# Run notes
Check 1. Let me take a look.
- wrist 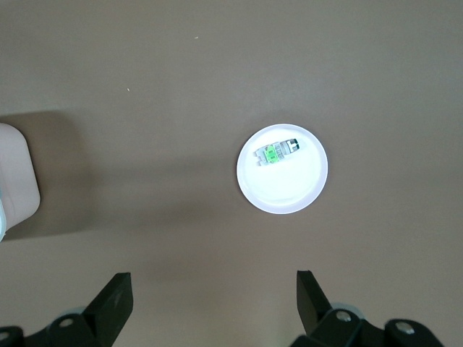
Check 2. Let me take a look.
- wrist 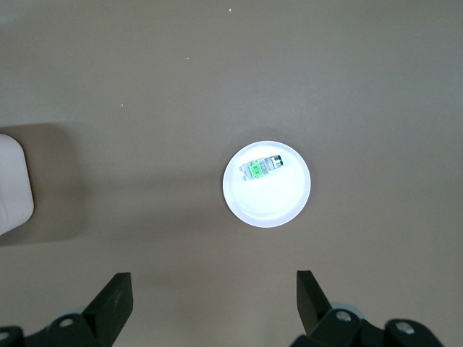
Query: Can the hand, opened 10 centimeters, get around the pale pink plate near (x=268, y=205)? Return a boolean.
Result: False
